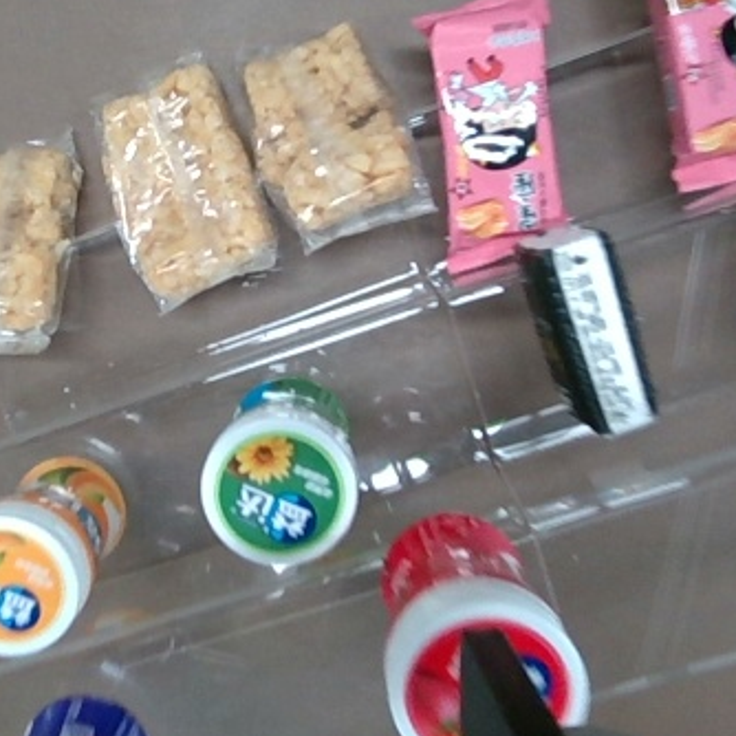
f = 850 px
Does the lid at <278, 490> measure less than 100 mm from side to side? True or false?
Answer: true
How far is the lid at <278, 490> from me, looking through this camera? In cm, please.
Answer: Estimated at 29.3 cm.
